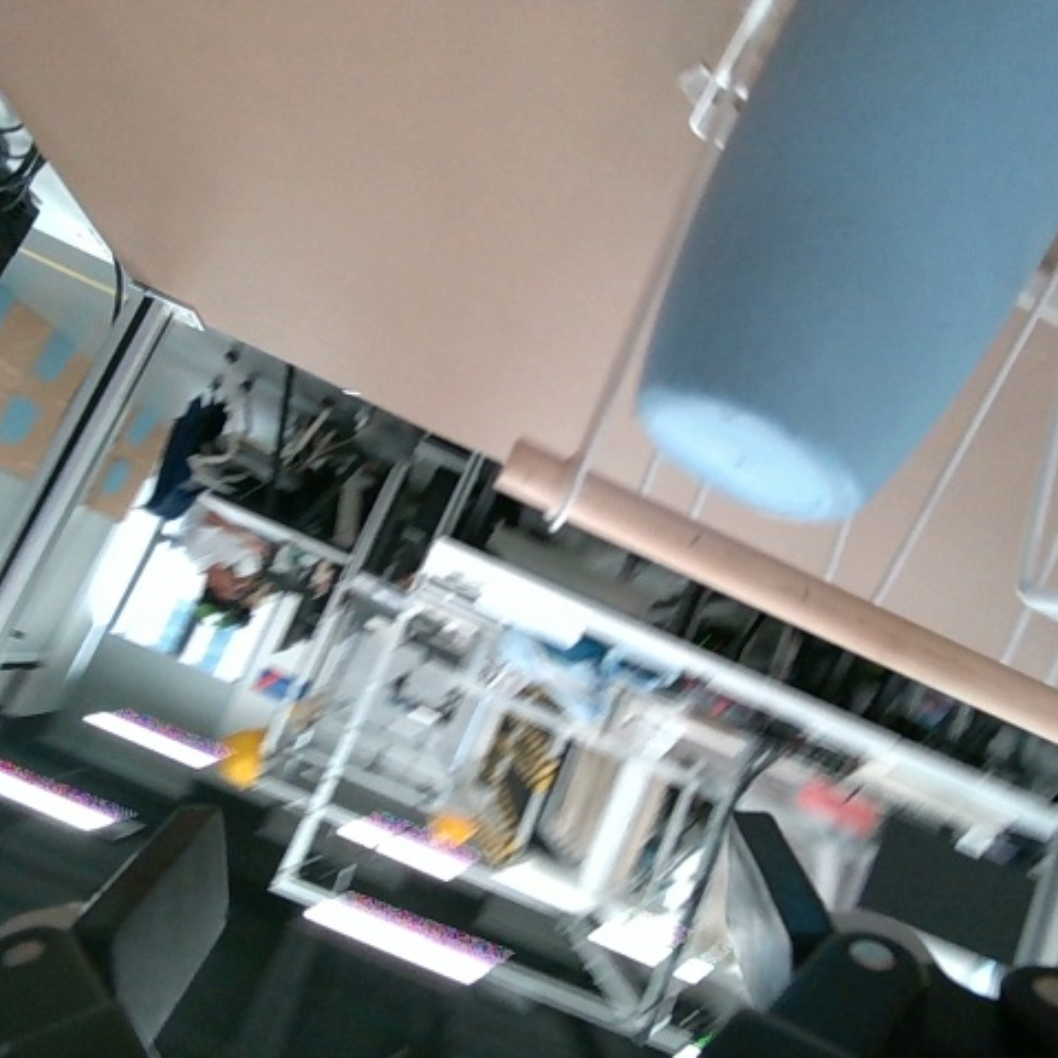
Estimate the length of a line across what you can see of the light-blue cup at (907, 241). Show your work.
Physical span ≈ 6.7 cm
Edge pixels: (725, 147), (1015, 297)
Span in the image = √((1015 - 725)² + (297 - 147)²) = 326 px
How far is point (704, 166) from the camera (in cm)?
34.6
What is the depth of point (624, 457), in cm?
74.2
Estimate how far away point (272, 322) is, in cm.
77.9
